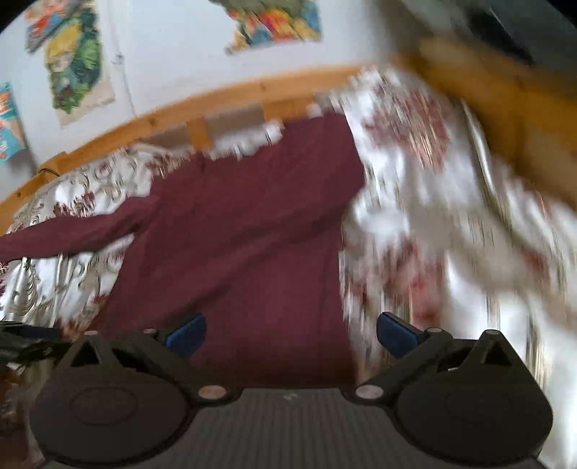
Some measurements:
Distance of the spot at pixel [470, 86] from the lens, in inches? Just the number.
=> 12.9
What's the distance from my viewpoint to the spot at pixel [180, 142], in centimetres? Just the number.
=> 63.6
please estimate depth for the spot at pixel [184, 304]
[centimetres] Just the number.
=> 29.1
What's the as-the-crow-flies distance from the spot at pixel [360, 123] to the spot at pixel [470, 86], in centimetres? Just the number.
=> 22.8
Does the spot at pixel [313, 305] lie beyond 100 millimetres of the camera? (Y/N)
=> Y
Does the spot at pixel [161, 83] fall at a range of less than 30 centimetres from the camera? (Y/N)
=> N
